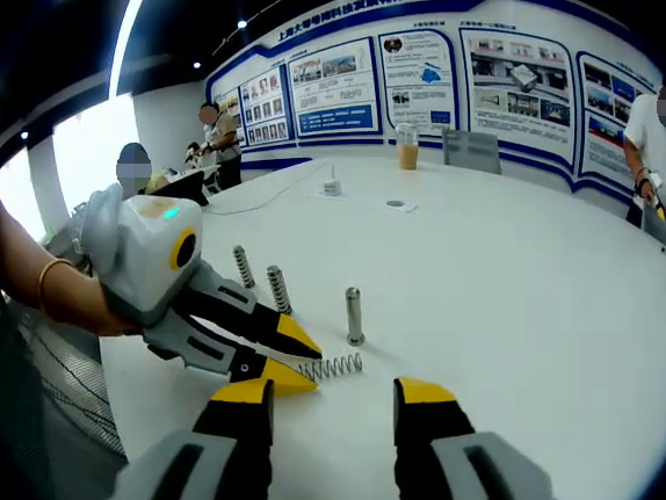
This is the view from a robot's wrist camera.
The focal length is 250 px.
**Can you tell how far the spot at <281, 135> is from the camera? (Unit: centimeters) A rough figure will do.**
305 centimeters

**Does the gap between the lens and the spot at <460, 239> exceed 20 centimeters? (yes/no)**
Yes

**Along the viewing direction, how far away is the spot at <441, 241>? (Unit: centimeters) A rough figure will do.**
36 centimeters

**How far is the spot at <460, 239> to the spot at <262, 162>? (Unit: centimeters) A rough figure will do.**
375 centimeters

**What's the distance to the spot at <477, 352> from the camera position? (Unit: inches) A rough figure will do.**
7 inches

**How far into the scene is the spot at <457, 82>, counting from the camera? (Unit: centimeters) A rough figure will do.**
147 centimeters

